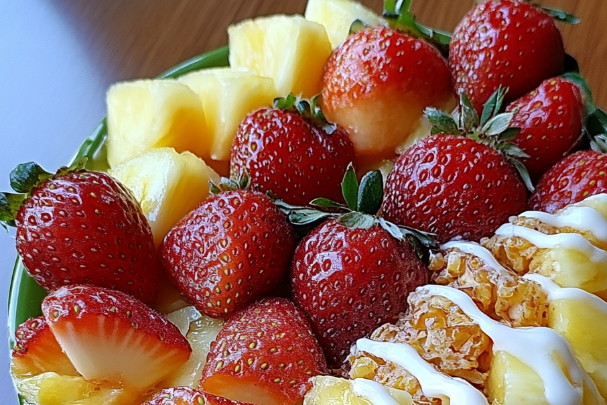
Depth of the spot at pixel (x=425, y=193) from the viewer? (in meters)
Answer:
0.269 m
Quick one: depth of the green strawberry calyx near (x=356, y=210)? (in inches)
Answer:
10.5 in
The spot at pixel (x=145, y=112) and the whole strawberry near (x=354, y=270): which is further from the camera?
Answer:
the spot at pixel (x=145, y=112)
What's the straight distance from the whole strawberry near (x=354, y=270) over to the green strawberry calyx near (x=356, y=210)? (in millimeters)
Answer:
17 mm
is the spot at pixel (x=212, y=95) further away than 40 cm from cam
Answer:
nope
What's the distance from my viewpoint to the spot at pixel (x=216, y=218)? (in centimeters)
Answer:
26.7 cm
